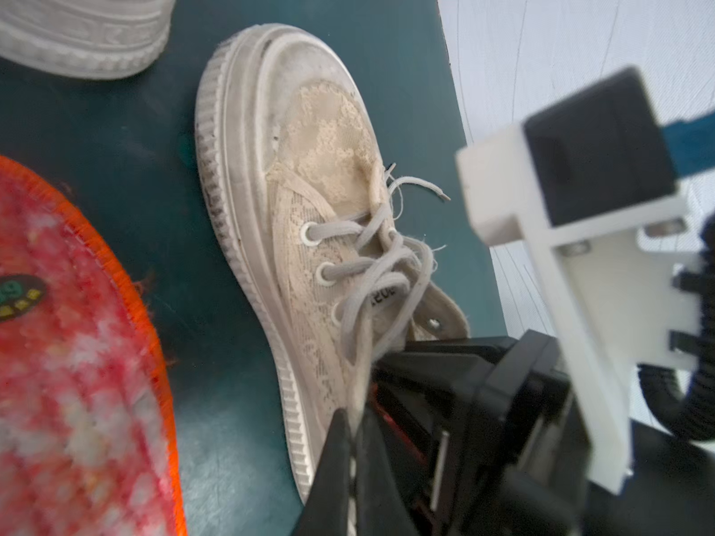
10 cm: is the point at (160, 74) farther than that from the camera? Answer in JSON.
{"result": true}
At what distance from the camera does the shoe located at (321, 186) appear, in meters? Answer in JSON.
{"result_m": 0.14}
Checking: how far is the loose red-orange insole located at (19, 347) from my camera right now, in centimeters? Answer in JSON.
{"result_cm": 9}
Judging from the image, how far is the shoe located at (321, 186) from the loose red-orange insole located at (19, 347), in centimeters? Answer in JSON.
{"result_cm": 12}
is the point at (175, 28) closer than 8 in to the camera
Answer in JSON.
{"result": true}
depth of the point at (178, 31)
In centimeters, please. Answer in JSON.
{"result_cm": 14}
